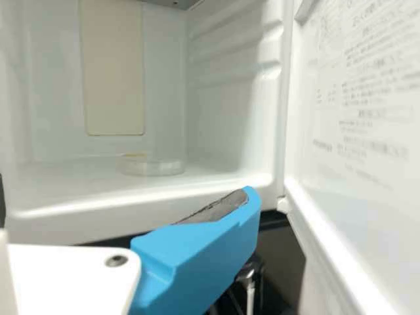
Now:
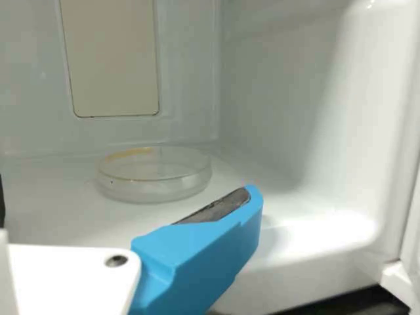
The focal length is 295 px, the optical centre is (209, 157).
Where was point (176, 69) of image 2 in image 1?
[156, 104]
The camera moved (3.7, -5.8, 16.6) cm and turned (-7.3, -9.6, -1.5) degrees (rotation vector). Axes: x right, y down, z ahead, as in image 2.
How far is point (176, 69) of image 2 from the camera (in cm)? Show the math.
Same point in image 1: (156, 104)
Lens distortion: small
Corrected for the turn = (156, 104) rotated by (7.3, 9.6, 1.5) degrees = (207, 64)
Parallax in x = 207 - 176 = 31 px
Pixels from centre = 207 - 209 = -2 px
Depth = (focal length · move right - pixels from centre · move ahead) / parallax = (295 · 3.7 - (-2) · 16.6) / 31 = (1091.5 - (-33.2)) / 31 = 1124.7 / 31 = 36.3 cm
